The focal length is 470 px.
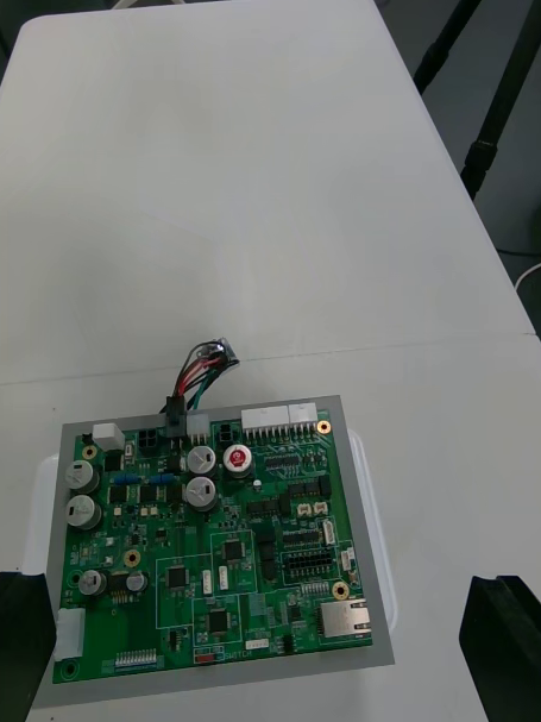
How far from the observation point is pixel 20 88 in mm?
826

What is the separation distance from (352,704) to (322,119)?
0.764 metres

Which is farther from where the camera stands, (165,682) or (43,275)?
(43,275)

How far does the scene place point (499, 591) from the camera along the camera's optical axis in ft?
0.295

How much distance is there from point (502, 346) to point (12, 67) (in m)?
0.984

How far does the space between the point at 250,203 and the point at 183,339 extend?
0.237 meters

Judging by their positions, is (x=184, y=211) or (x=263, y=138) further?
(x=263, y=138)

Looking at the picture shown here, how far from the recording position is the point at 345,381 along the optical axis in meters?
0.506

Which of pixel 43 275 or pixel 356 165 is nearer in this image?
pixel 43 275

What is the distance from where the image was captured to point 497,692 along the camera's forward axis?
0.087m

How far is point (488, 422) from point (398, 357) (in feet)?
0.369

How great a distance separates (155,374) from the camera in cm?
51.4

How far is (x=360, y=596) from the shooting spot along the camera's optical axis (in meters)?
0.263

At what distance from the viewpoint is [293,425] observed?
310mm

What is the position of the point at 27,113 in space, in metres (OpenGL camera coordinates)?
(-0.413, 0.421, -0.782)

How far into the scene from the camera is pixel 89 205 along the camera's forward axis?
658 mm

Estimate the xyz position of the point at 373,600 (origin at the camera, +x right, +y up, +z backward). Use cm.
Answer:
(5.8, -13.5, -26.2)

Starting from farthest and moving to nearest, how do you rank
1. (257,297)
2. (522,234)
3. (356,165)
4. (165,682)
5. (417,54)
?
(417,54) → (522,234) → (356,165) → (257,297) → (165,682)

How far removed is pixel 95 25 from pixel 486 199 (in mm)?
1460

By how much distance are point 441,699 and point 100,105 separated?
92.3 cm

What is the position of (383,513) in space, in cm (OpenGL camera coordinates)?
(10.4, -14.0, -43.1)

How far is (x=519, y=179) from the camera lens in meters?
1.847

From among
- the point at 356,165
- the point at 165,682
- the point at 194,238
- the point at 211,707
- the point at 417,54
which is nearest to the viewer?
the point at 165,682
